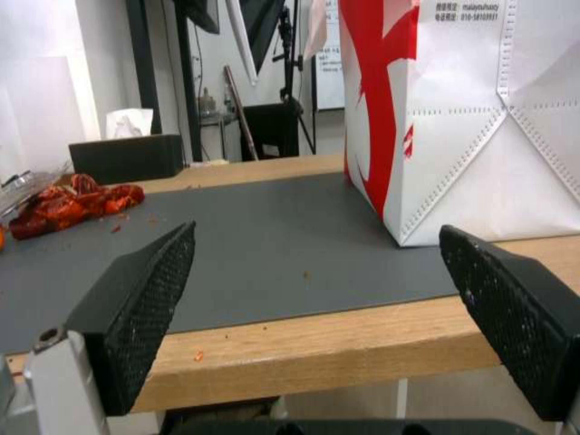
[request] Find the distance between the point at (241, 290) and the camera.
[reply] Roughly 24.8cm
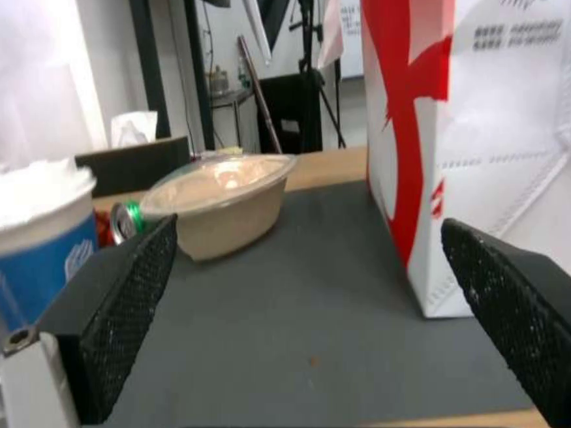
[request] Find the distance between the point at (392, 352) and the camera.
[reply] Roughly 23.6cm
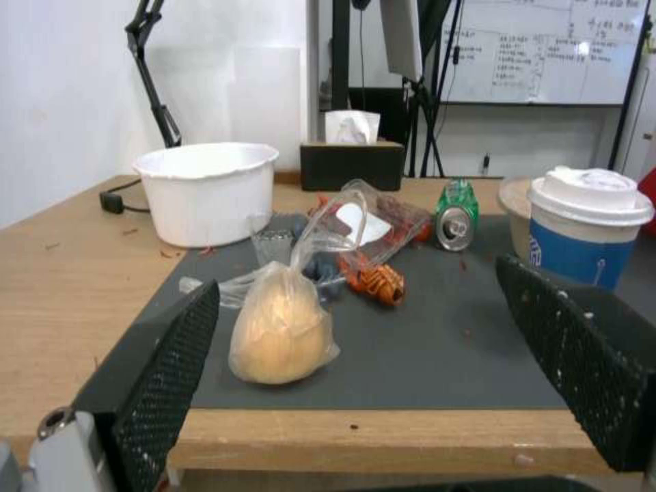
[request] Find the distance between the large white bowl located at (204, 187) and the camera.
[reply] Roughly 46.5cm
